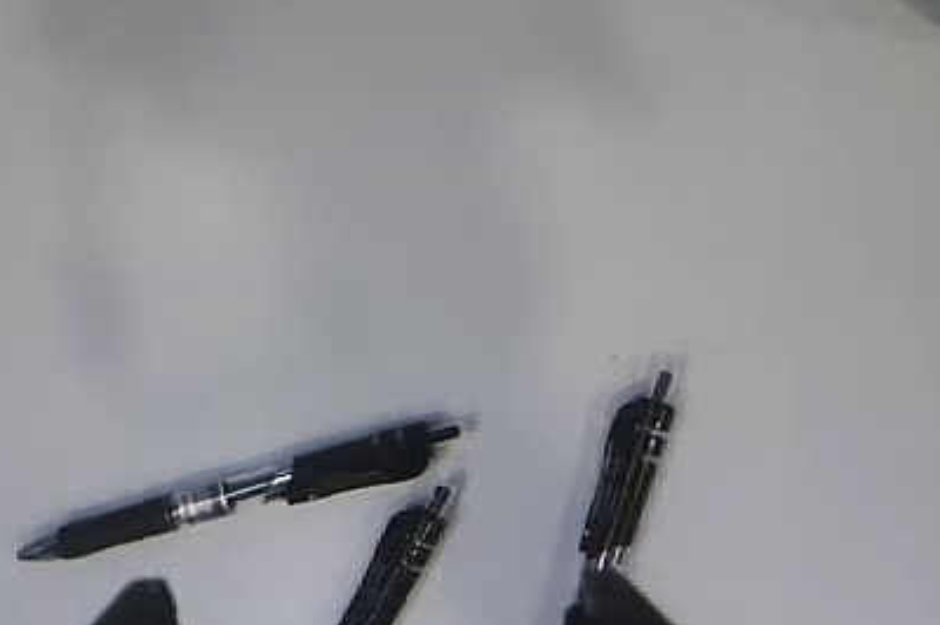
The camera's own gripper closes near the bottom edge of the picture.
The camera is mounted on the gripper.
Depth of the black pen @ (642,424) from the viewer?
33.0 cm
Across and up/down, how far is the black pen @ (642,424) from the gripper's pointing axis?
right: 8.4 cm, down: 7.9 cm
